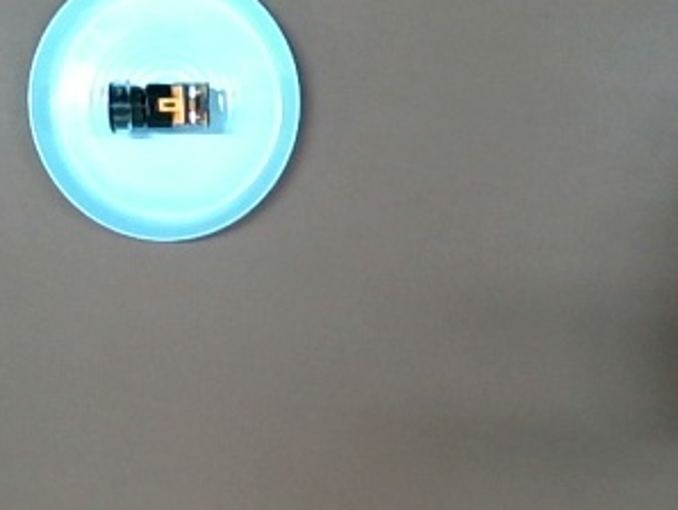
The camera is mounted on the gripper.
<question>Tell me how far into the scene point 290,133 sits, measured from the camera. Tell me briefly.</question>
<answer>It's roughly 0.604 metres from the lens.</answer>
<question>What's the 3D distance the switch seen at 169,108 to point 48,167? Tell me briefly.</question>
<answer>~0.098 metres</answer>
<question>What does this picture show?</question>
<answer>A small black and orange part, which looks like an electrical component, lies on a round light blue plate on a plain grey-brown surface.</answer>
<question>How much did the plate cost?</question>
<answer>The photo can't tell us the plate's price.</answer>
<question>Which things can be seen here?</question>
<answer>A round blue plate, a small black and orange part, and a grey-brown surface.</answer>
